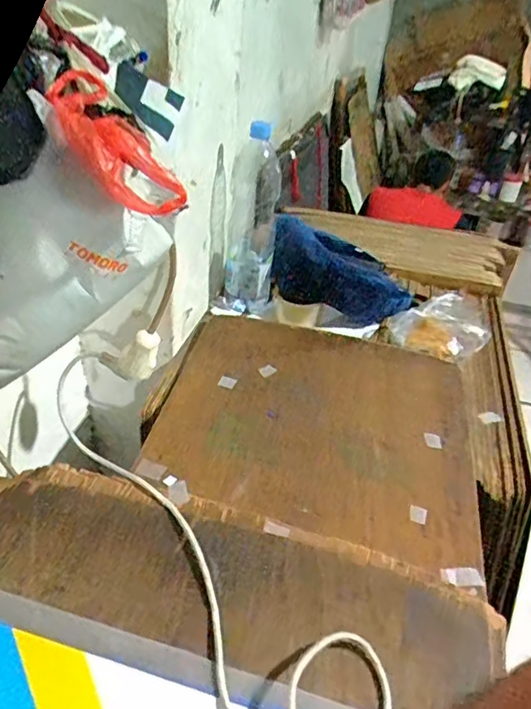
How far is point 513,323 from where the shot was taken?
2.716 metres

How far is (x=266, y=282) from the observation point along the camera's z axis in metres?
1.065

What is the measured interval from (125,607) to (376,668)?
0.261 metres

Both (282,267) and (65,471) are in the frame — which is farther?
(282,267)

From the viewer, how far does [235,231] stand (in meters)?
1.020

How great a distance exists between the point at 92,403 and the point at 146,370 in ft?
1.124

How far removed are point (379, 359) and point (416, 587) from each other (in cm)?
40.5

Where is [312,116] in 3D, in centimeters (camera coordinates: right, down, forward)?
(23.1, -115.4, 269.0)

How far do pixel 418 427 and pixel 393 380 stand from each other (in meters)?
0.097

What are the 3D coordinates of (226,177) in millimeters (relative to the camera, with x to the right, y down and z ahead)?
(-70, -312, 980)

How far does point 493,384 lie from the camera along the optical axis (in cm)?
92.6

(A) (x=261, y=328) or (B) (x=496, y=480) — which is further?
(A) (x=261, y=328)

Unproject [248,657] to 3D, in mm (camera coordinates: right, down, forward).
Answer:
(-17, 297, 544)

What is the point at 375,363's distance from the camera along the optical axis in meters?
0.924

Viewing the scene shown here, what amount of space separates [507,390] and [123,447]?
71.3cm

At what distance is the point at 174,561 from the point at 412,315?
616mm

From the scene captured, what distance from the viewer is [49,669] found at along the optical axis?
0.523 meters

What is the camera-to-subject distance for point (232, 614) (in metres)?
0.576

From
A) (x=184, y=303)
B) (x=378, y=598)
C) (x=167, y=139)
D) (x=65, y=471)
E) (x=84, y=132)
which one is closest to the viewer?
(x=84, y=132)

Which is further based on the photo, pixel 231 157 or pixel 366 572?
pixel 231 157

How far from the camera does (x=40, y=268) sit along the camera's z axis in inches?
18.01

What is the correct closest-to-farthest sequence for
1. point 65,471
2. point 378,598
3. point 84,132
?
1. point 84,132
2. point 378,598
3. point 65,471

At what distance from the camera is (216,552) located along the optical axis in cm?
63.1
